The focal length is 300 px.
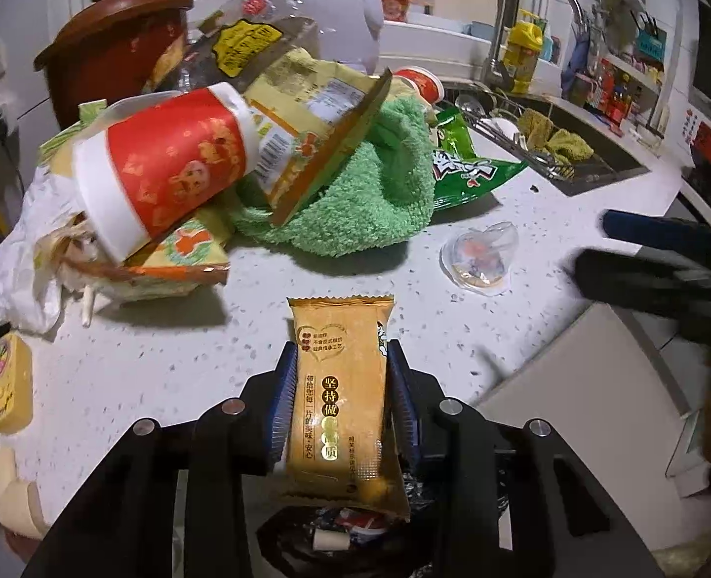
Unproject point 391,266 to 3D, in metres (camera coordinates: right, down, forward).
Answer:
(0.020, -0.013, 0.170)

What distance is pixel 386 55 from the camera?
507mm

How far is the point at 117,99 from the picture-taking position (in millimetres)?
202

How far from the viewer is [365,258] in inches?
6.77

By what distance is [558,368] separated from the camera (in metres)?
0.132

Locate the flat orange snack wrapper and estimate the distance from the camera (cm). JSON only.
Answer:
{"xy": [339, 392], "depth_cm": 10.3}

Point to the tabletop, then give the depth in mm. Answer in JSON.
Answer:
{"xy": [144, 352], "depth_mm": 123}

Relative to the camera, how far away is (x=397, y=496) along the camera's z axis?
0.268 ft

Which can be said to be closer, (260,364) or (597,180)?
(260,364)

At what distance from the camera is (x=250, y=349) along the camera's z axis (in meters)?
0.132

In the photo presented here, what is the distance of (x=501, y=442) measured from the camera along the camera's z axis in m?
0.067

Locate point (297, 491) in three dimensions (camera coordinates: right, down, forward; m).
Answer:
(-0.019, 0.070, 0.087)

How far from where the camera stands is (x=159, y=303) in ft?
0.465

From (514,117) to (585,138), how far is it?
12.45 inches

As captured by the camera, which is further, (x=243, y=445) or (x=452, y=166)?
(x=452, y=166)

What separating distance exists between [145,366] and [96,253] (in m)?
0.060

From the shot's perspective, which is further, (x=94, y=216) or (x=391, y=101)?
(x=391, y=101)

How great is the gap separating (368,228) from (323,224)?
2.1 centimetres

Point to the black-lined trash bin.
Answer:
(341,545)

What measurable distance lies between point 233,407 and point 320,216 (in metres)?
0.096
